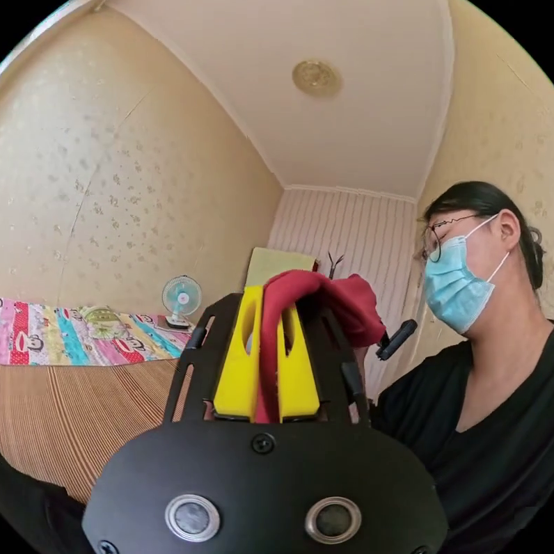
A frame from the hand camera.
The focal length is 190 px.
the spot at (195, 179)–the spot at (263, 227) distance (centimetres):
196
sensor-to-spot at (195, 179) distance (centimetres):
241
foreground pick, the spot at (355, 266) vs the spot at (263, 227):
spot at (355, 266)
